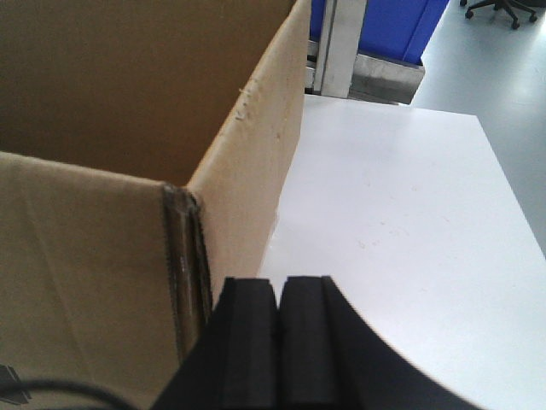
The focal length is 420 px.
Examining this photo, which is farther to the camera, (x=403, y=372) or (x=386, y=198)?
(x=386, y=198)

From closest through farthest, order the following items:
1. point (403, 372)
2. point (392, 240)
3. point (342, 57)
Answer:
1. point (403, 372)
2. point (392, 240)
3. point (342, 57)

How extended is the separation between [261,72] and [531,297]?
0.402 meters

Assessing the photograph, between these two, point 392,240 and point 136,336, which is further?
point 392,240

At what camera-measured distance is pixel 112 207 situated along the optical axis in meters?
0.125

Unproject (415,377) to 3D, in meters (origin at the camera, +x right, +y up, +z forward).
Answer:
(0.023, -0.030, 0.070)

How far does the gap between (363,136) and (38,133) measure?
0.441m

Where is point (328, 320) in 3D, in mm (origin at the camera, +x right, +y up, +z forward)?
(12, -28, 91)

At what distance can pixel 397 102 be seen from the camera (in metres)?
0.805

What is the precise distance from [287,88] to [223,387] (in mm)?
244

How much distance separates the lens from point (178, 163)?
466mm

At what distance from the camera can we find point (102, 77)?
394 millimetres

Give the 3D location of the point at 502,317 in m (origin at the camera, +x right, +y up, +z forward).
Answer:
(0.224, -0.123, 0.420)

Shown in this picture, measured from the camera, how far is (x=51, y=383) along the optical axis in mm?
221

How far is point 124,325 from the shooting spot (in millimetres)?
160

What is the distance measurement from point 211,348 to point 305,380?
1.9cm

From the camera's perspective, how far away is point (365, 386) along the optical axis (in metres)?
0.067

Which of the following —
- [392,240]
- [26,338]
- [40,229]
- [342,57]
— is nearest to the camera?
[40,229]

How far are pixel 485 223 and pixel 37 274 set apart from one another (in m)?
0.505

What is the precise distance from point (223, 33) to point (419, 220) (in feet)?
1.069

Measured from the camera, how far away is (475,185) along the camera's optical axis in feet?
1.906

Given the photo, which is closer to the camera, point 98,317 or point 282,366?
point 282,366

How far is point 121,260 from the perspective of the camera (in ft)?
0.451
